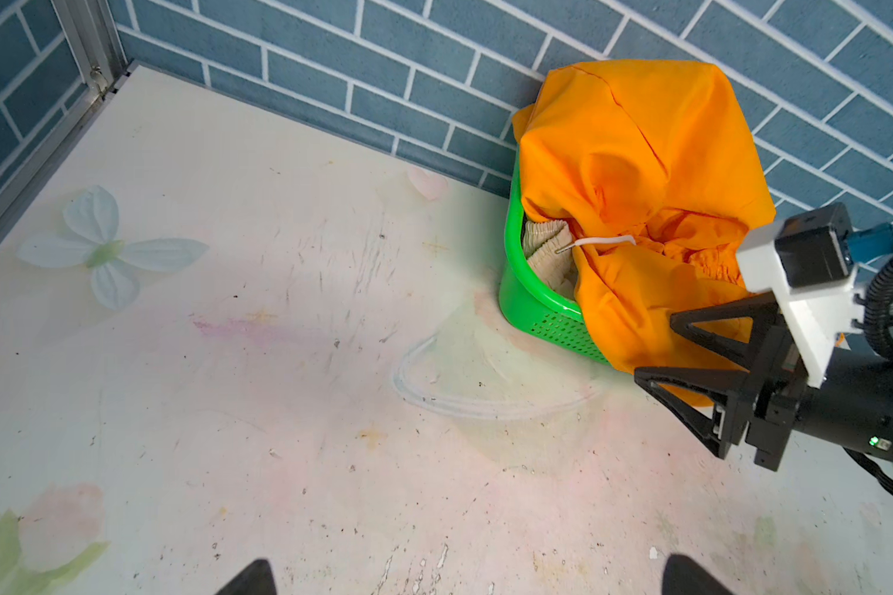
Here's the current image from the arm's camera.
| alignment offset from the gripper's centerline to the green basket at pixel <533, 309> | right 7.0cm / down 6.0cm |
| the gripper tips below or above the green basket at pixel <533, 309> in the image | below |
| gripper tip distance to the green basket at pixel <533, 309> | 31.9cm |
